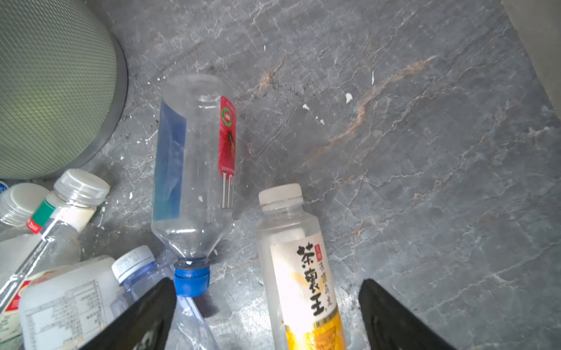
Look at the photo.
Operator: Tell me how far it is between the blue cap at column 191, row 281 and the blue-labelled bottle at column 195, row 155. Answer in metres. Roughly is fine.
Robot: They're about 0.10 metres apart.
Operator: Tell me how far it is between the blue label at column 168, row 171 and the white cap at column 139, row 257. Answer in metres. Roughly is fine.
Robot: They're about 0.08 metres apart.
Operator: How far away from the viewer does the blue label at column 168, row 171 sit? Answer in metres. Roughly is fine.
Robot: Around 0.16 metres.
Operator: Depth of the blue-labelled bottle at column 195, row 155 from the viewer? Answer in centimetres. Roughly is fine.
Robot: Depth: 16 centimetres.
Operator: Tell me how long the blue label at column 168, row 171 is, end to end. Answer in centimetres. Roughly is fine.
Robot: My estimate is 8 centimetres.
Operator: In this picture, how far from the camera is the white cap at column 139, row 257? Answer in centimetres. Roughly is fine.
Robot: I'd say 18 centimetres.
